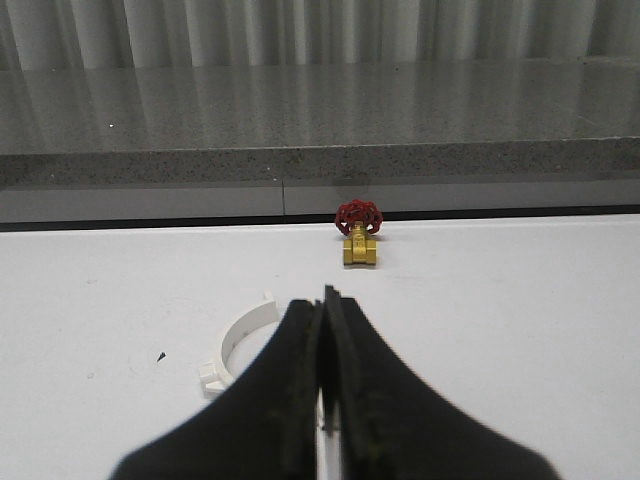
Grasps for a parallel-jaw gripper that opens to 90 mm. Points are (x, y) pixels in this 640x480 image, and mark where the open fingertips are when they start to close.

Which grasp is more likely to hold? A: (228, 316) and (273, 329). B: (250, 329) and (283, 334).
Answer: A

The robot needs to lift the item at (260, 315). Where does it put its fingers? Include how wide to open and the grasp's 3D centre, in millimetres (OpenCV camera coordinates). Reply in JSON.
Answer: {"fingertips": [[214, 335], [247, 342]], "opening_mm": 30, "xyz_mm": [-73, 98, 398]}

